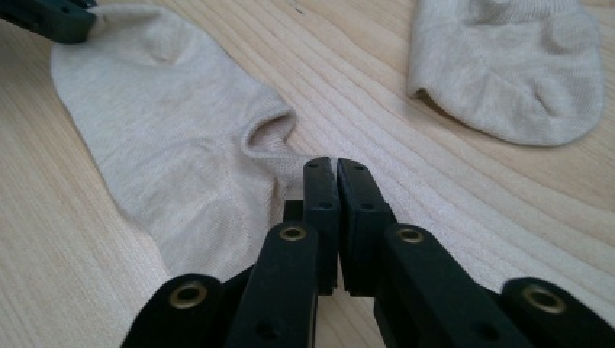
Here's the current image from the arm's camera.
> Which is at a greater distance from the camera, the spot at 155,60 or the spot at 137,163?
The spot at 155,60
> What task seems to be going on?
The robot seems to be handling socks, perhaps to fold or pair them.
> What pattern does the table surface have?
Light wood grain.
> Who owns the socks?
Can't tell from the photo.
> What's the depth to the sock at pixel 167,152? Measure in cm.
12.0 cm
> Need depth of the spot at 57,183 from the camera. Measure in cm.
14.1 cm
